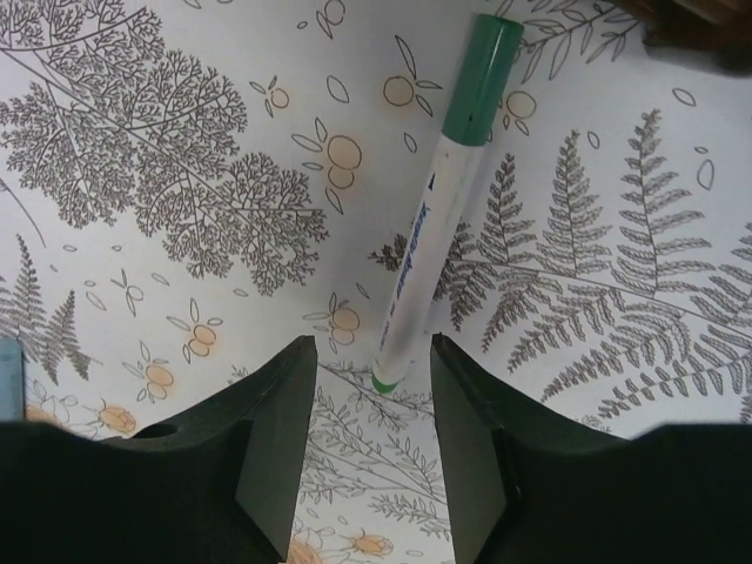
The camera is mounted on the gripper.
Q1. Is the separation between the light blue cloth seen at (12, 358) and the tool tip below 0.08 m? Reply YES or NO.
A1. NO

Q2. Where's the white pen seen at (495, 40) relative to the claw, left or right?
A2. Right, judging by the image.

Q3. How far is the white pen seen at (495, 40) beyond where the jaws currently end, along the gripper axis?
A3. 0.037 m or so.

